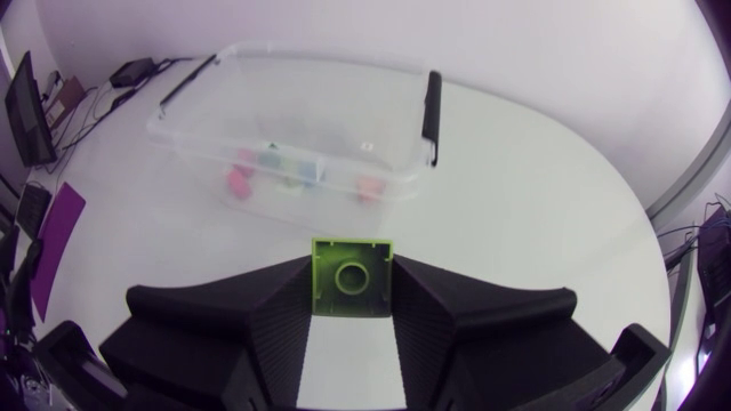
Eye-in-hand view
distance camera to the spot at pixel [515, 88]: 0.496 metres
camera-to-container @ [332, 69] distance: 0.302 metres
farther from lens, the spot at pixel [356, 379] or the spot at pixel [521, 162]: The spot at pixel [521, 162]
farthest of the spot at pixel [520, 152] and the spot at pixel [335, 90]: The spot at pixel [520, 152]
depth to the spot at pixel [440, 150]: 0.415 metres
